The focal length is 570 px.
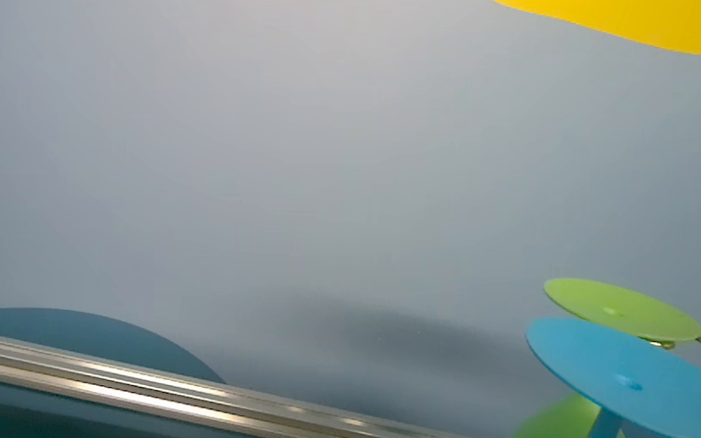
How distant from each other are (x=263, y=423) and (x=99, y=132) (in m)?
0.311

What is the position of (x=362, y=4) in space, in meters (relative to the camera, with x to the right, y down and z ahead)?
(0.006, -0.172, 0.511)

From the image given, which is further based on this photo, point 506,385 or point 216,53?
point 506,385

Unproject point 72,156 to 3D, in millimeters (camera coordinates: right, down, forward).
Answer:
(-259, -52, 490)

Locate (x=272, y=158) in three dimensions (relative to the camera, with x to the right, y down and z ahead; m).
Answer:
(-0.076, -0.051, 0.537)

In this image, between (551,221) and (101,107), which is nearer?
(101,107)

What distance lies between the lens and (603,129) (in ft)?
1.984

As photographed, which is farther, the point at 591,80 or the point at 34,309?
the point at 591,80

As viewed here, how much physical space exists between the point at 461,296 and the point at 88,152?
394 millimetres

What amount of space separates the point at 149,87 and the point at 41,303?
9.31 inches

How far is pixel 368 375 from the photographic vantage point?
64.4 centimetres

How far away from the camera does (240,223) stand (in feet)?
1.808

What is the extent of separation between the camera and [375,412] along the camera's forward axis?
2.171 feet

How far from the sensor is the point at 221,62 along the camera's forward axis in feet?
1.627

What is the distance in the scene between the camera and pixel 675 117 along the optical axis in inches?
24.27

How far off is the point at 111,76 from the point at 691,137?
0.534 meters

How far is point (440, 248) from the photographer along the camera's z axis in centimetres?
61.0

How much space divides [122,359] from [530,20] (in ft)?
1.606

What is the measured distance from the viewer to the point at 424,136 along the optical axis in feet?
1.855

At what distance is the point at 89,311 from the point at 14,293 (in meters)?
0.078

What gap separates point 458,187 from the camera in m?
0.592

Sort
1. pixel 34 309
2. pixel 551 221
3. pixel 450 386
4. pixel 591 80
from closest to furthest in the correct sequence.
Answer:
pixel 34 309 → pixel 591 80 → pixel 551 221 → pixel 450 386

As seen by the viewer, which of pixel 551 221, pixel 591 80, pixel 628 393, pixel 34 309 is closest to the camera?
pixel 628 393
